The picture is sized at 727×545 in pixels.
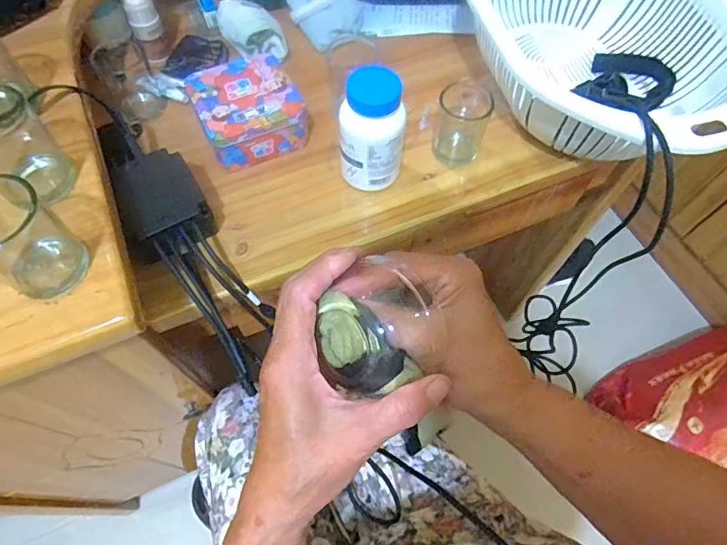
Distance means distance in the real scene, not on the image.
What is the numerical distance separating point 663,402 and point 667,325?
1.118ft

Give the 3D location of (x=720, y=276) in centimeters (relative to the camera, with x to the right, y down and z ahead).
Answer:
(83.4, 1.0, 109.8)

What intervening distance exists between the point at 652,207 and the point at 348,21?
943mm

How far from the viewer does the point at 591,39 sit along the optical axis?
0.569 meters

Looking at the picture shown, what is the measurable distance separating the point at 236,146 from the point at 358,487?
38.6cm

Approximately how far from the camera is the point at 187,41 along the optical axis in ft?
1.817

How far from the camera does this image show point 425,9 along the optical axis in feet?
2.006

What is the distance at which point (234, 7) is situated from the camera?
0.530 m

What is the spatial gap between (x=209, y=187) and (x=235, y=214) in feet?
0.147

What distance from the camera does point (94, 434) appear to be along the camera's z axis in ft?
1.739

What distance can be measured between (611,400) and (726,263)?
1.351 feet

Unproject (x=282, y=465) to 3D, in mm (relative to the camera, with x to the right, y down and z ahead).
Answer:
(-42, 101, 243)

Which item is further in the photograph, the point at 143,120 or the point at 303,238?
the point at 143,120

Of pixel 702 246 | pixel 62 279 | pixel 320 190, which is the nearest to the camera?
pixel 62 279

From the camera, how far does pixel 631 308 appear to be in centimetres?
125.1

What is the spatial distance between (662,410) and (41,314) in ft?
3.520

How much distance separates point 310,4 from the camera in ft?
1.872

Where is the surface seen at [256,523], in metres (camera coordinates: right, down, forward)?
(-0.057, 0.134, 0.247)

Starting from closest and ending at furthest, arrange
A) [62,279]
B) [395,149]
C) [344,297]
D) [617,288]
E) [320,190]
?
1. [344,297]
2. [62,279]
3. [395,149]
4. [320,190]
5. [617,288]

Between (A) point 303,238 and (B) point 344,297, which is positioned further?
(A) point 303,238

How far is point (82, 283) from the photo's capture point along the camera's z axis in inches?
12.44

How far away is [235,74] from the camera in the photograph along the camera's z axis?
48.1cm

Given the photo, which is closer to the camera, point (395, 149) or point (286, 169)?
point (395, 149)
